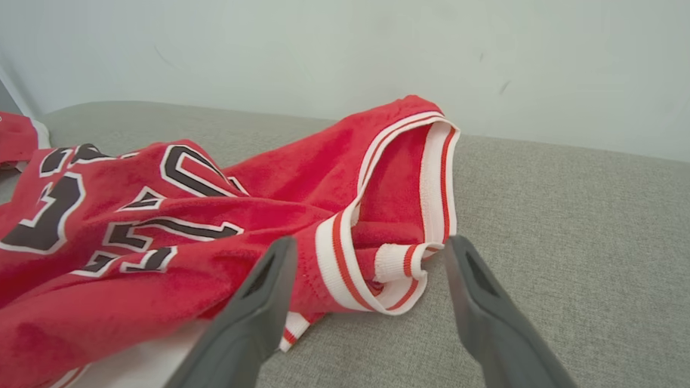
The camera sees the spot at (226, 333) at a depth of 7.4 centimeters.
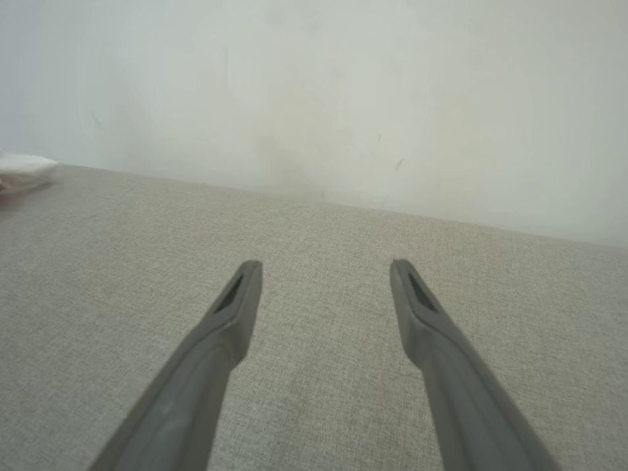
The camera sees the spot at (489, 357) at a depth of 17.7 centimeters.
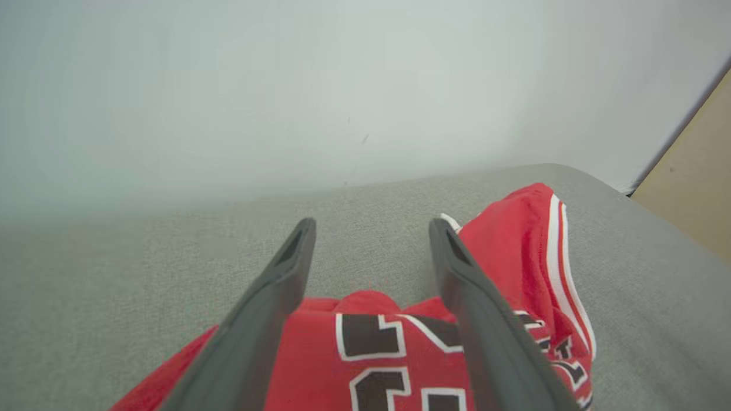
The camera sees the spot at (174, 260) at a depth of 24.0 centimeters.
